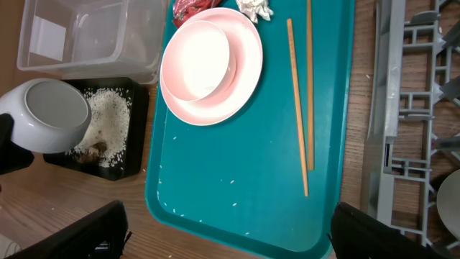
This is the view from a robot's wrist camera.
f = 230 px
The camera is staying still. Which way should the white bowl at pixel 47,106 move so it's centred from side to side in the photo? Right
Is the gripper to the right or left of the pale pink plate at pixel 202,112 in the image? Right
